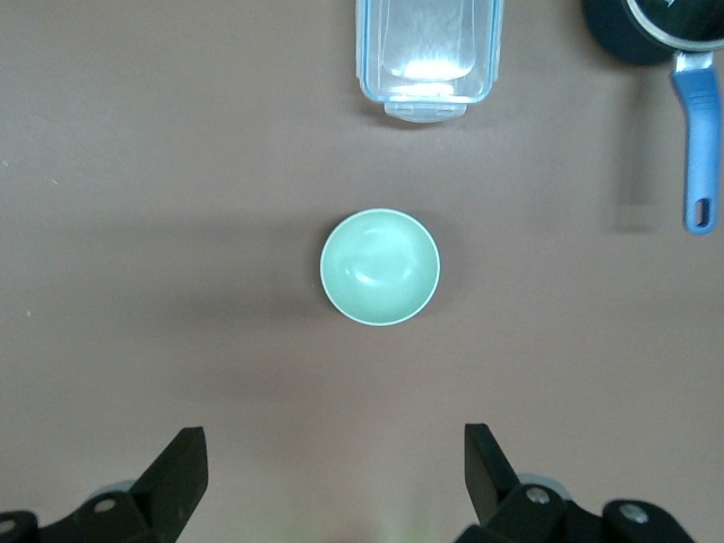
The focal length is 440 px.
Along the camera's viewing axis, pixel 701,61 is 41.9 centimeters out.
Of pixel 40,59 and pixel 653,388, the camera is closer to pixel 40,59.
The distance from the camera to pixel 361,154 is 51.2 centimeters.
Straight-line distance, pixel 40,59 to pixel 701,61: 69.6 centimeters.
